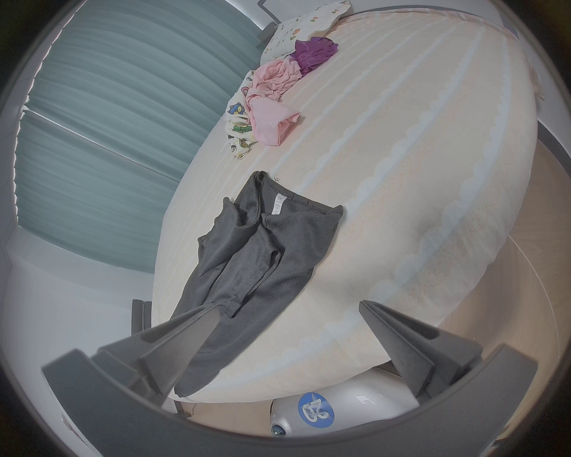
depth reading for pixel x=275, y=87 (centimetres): 34
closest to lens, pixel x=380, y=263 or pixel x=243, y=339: pixel x=380, y=263
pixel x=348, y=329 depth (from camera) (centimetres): 11
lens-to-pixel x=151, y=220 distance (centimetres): 156
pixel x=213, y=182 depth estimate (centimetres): 45
